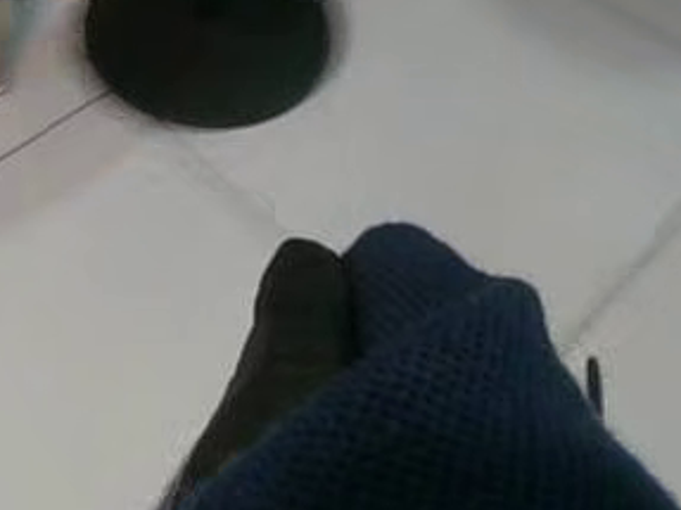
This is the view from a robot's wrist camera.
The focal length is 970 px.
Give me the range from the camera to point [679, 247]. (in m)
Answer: Roughly 0.969 meters
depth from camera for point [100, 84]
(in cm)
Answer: Roughly 103.0 centimeters
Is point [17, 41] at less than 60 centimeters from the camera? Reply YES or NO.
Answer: NO
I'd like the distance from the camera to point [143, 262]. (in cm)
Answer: Roughly 91.9 centimeters
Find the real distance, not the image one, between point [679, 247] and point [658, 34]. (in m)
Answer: Roughly 0.293 meters
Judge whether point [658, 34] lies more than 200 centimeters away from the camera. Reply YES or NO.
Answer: NO
